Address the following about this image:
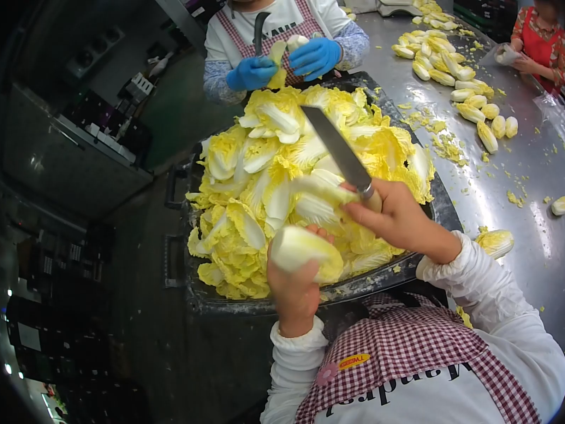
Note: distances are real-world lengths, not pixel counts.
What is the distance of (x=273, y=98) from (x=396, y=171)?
30.3 cm

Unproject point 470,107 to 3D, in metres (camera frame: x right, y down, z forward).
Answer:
(0.580, -0.324, 0.420)

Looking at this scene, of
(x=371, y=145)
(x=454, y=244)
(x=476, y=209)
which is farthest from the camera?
(x=476, y=209)

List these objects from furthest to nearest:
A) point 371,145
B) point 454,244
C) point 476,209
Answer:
point 476,209
point 371,145
point 454,244

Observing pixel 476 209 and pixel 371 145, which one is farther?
pixel 476 209

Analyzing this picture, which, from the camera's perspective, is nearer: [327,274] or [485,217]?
[327,274]

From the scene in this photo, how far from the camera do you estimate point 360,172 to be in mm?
205

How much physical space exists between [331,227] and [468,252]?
0.713ft

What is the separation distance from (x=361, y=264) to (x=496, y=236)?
34.6 cm

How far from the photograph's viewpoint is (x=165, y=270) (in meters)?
0.495

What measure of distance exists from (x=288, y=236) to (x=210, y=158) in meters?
0.346

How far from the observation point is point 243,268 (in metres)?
0.454

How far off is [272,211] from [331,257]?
0.195 m

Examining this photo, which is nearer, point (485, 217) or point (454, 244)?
point (454, 244)

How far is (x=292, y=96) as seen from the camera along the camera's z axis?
0.416 meters

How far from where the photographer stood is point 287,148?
0.419m

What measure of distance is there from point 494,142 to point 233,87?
2.435 feet

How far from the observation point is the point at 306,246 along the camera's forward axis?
0.254 meters

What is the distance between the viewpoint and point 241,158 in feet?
1.510

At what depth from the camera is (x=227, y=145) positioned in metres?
0.530

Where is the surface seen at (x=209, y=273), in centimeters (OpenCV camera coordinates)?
(-18.6, 15.6, 52.0)

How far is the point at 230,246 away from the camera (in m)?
0.460

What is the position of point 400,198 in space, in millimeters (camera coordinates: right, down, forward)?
(126, -14, 208)
